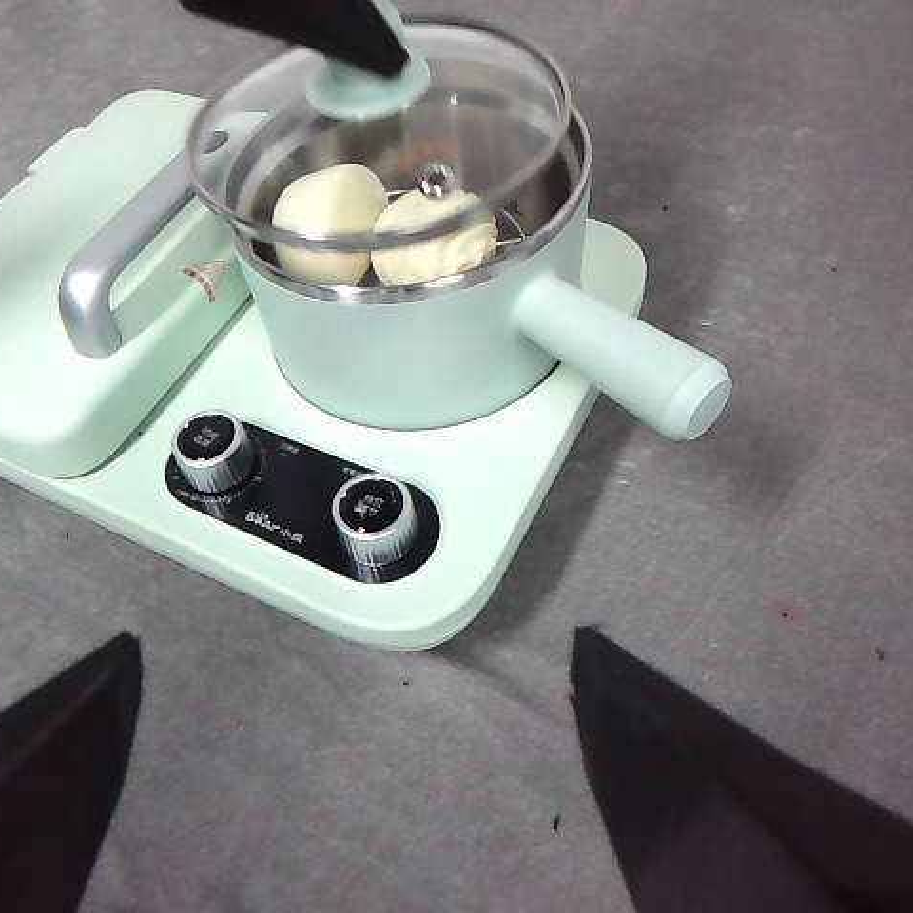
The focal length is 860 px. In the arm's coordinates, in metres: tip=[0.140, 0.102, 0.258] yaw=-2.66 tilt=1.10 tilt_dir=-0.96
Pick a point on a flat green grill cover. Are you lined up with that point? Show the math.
Flat green grill cover: pixel (35, 307)
Going straight down, the gripper lands: below the image
Offset right in the image: about -0.190 m
Offset up in the image: about 0.272 m
Image right, in the arm's axes = (cos(yaw), sin(yaw)) = (cos(-2.66), sin(-2.66)) = (-0.886, -0.463)
Image up, in the arm's axes = (-sin(yaw), cos(yaw)) = (0.463, -0.886)
Move = offset right * image right + offset up * image up = -0.190 * (-0.886, -0.463) + 0.272 * (0.463, -0.886) = (0.294, -0.153) m
Goal = tip + move = (0.140, 0.102) + (0.294, -0.153) = (0.434, -0.051) m
Distance to move = sqrt(0.294^2 + (-0.153)^2) = 0.331 m
Lined up (within 0.02 m)? 0.331 >= 0.02, so no
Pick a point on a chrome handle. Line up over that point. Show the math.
Chrome handle: pixel (118, 267)
Going straight down, the gripper lands: below the image
Offset right in the image: about -0.132 m
Offset up in the image: about 0.255 m
Image right, in the arm's axes = (cos(yaw), sin(yaw)) = (cos(-2.66), sin(-2.66)) = (-0.886, -0.463)
Image up, in the arm's axes = (-sin(yaw), cos(yaw)) = (0.463, -0.886)
Move = offset right * image right + offset up * image up = -0.132 * (-0.886, -0.463) + 0.255 * (0.463, -0.886) = (0.235, -0.165) m
Goal = tip + move = (0.140, 0.102) + (0.235, -0.165) = (0.375, -0.063) m
Distance to move = sqrt(0.235^2 + (-0.165)^2) = 0.287 m
Lined up before moving (within 0.02 m)? 0.287 >= 0.02, so no
